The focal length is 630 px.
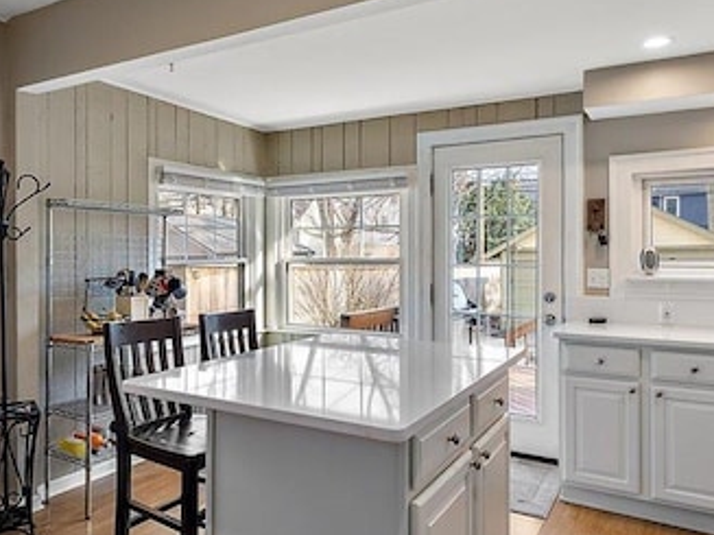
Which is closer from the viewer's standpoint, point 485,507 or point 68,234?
point 485,507

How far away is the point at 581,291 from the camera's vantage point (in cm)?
411

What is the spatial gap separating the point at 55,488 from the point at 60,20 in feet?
7.84

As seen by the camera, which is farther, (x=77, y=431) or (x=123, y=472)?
(x=77, y=431)

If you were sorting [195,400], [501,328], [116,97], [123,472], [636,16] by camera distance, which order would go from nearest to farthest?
[195,400]
[123,472]
[636,16]
[116,97]
[501,328]

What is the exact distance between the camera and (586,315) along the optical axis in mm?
4082

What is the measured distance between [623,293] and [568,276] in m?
0.31

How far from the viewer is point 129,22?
251 cm

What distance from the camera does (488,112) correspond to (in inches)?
173

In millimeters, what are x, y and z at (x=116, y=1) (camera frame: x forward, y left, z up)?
(2549, 1028, 1138)

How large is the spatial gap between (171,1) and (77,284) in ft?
5.51

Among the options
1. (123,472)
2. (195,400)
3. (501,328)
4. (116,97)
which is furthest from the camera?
(501,328)

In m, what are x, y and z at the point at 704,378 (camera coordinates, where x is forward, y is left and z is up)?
(3.25, -1.59, -0.52)

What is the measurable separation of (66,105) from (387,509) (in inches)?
108

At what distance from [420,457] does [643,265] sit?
2.73m

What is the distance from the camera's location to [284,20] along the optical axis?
2167 mm

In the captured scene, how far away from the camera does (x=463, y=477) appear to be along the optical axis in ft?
6.59

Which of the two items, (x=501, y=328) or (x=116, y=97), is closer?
(x=116, y=97)

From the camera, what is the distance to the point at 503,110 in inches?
171

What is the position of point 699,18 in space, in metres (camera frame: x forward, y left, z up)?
(3.02, -1.47, 1.09)

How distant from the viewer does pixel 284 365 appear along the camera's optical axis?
223 cm

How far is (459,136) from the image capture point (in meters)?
4.48

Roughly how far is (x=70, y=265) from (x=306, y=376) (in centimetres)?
192
